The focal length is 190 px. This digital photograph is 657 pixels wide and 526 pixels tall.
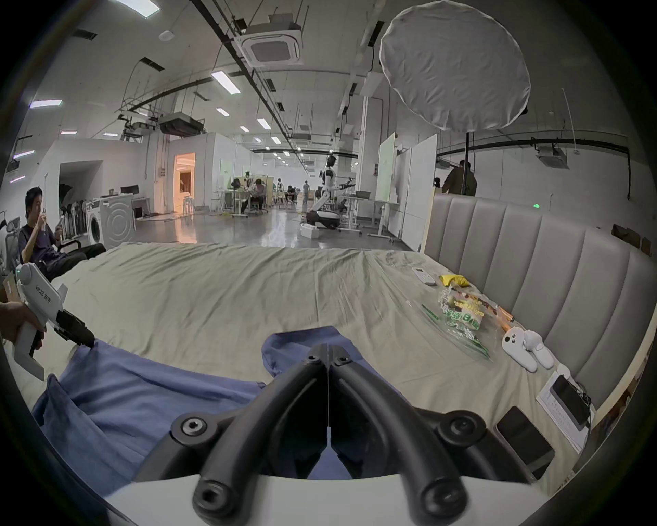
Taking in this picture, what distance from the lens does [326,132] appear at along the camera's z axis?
6192mm

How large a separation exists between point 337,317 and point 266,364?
0.202 meters

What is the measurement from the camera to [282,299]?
0.493 meters

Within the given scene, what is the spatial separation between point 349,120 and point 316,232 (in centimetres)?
517.3

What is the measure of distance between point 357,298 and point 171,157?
8015mm

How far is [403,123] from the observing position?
4816 mm

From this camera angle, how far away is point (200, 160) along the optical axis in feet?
16.777

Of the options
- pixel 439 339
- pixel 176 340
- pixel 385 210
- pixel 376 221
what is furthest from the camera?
pixel 376 221

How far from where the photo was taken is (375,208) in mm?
4868

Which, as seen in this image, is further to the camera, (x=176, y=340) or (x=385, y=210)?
(x=385, y=210)

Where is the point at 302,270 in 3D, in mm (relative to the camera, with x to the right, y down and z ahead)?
(-93, 24, 682)

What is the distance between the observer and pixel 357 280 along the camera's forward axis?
0.642 m

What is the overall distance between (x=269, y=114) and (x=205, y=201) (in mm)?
3812

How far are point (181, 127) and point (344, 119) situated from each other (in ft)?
18.307

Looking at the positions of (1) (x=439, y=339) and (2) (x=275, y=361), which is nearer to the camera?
(2) (x=275, y=361)

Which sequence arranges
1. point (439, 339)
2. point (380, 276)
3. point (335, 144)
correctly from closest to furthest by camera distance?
point (439, 339) < point (380, 276) < point (335, 144)

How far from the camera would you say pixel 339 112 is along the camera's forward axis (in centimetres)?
536.1

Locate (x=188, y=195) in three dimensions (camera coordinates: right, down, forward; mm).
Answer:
(-4979, -2416, 5433)

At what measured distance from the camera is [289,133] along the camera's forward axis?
6.234 m

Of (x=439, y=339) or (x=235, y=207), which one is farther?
(x=235, y=207)

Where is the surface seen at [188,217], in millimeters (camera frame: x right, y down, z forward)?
(-4124, -1329, 4635)

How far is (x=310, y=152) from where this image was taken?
605.8cm

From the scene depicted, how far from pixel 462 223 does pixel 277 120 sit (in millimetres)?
7322
